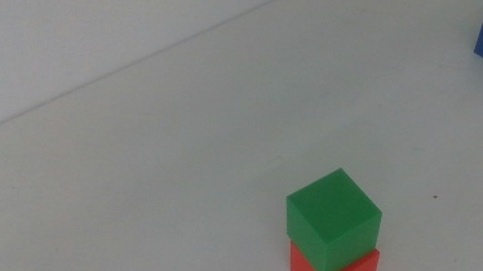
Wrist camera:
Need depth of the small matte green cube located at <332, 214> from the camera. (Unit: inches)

16.0 inches

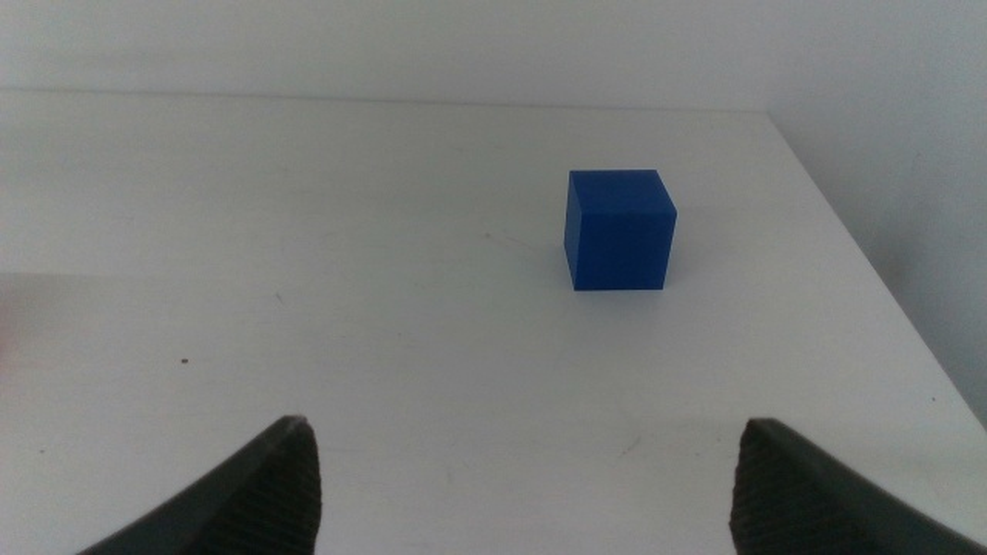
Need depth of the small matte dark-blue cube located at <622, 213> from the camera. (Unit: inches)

14.6 inches

